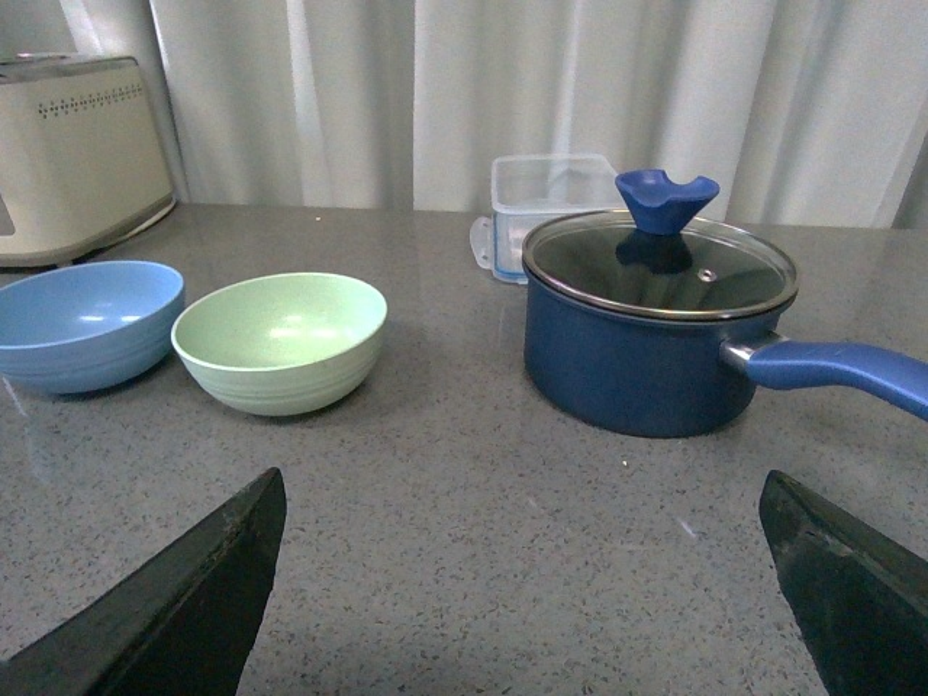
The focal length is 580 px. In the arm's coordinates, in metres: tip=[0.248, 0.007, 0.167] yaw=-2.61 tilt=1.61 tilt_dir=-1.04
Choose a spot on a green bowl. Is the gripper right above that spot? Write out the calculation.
Green bowl: pixel (280, 342)
Where the gripper would land: below the picture
Offset right in the picture ≈ -0.146 m
Offset up in the picture ≈ 0.300 m
Picture right, in the arm's axes = (cos(yaw), sin(yaw)) = (cos(-2.61), sin(-2.61)) = (-0.862, -0.507)
Picture up, in the arm's axes = (-sin(yaw), cos(yaw)) = (0.507, -0.862)
Move = offset right · picture right + offset up · picture up = -0.146 · (-0.862, -0.507) + 0.300 · (0.507, -0.862) = (0.278, -0.185) m
Target = tip + move = (0.248, 0.007) + (0.278, -0.185) = (0.526, -0.178) m
Length of the move = √(0.278² + (-0.185)²) = 0.334 m
Lined up (within 0.02 m)? 0.334 ≥ 0.02, so no
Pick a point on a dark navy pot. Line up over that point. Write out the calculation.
Dark navy pot: pixel (656, 325)
Where the gripper would land: below the picture
Offset right in the picture ≈ 0.091 m
Offset up in the picture ≈ 0.197 m
Picture right, in the arm's axes = (cos(yaw), sin(yaw)) = (cos(-2.61), sin(-2.61)) = (-0.862, -0.507)
Picture up, in the arm's axes = (-sin(yaw), cos(yaw)) = (0.507, -0.862)
Move = offset right · picture right + offset up · picture up = 0.091 · (-0.862, -0.507) + 0.197 · (0.507, -0.862) = (0.021, -0.216) m
Target = tip + move = (0.248, 0.007) + (0.021, -0.216) = (0.269, -0.209) m
Length of the move = √(0.021² + (-0.216)²) = 0.217 m
Lined up to begin with (within 0.02 m)? 0.217 ≥ 0.02, so no
